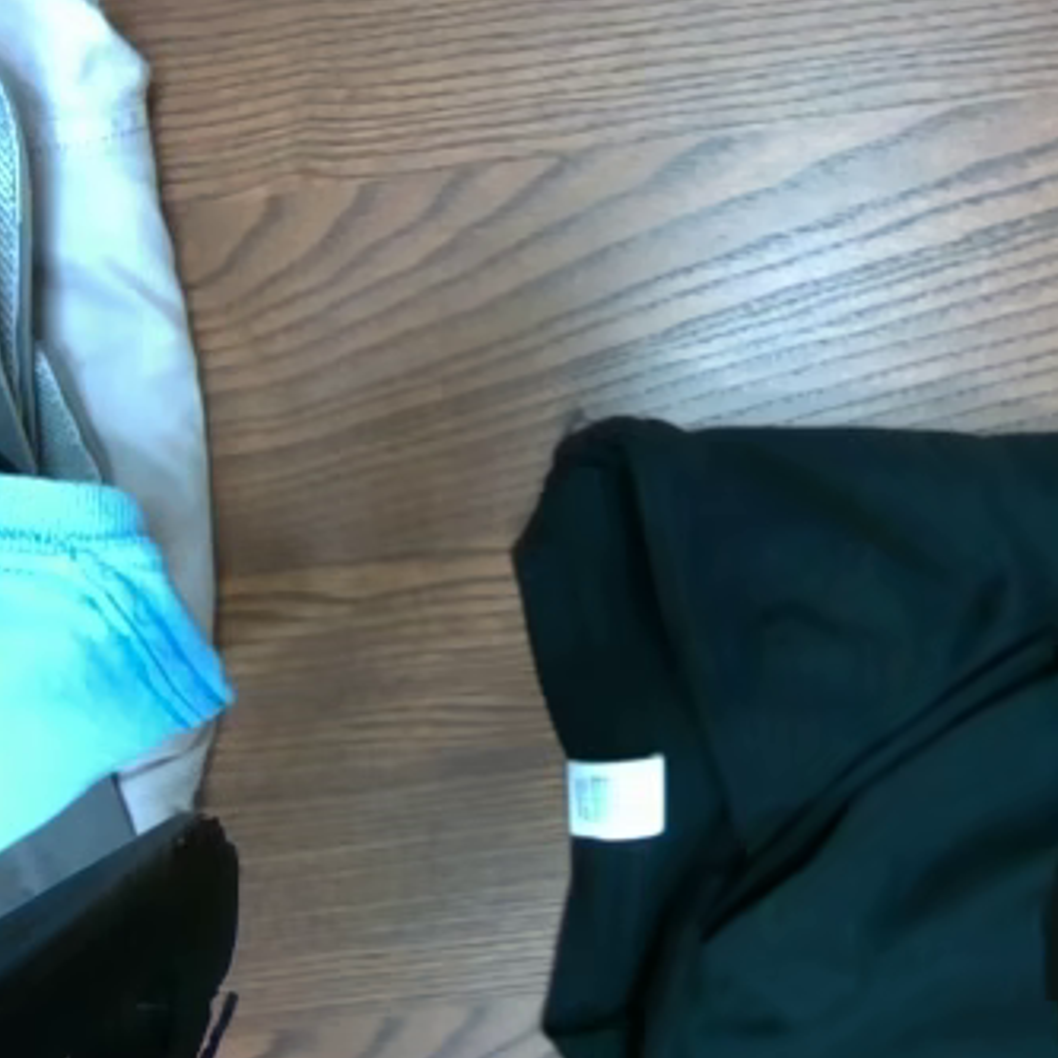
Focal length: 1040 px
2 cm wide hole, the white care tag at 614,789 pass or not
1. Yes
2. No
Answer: 2
